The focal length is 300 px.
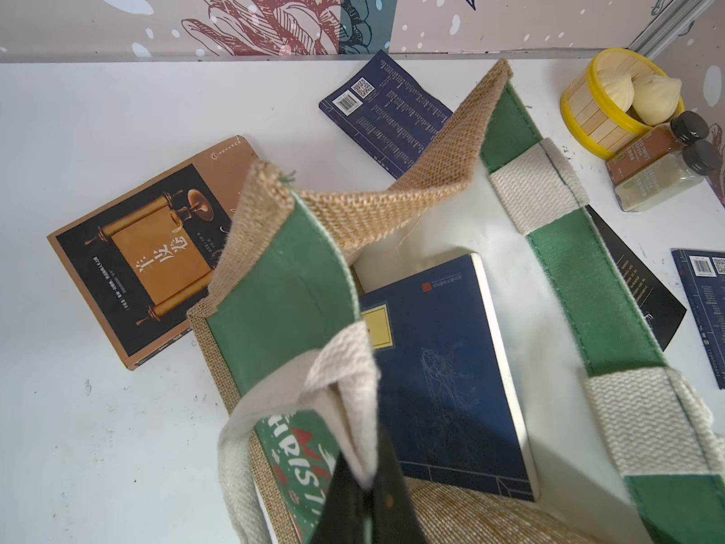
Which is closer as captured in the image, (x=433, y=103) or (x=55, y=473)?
(x=55, y=473)

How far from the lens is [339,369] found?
0.075 metres

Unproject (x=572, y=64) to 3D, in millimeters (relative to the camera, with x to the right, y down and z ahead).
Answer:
(398, -369, 568)

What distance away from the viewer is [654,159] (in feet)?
1.394

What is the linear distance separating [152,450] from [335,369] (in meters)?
0.292

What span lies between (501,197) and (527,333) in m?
0.075

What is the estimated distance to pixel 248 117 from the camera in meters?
0.399

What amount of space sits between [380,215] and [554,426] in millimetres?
149

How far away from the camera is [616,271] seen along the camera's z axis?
0.478 ft

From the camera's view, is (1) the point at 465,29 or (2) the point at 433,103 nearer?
(2) the point at 433,103

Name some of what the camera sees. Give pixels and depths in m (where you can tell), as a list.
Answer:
- yellow label (378, 327)
- brown book (152, 249): 0.308 m

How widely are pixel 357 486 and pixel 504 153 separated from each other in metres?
0.169

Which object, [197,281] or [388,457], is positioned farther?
[197,281]

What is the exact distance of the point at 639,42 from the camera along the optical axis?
63.1cm

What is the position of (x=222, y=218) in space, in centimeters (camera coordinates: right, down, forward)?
(-15.2, -5.5, 33.1)

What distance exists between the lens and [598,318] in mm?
151

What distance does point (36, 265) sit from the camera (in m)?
0.300

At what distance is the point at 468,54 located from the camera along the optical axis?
554 millimetres
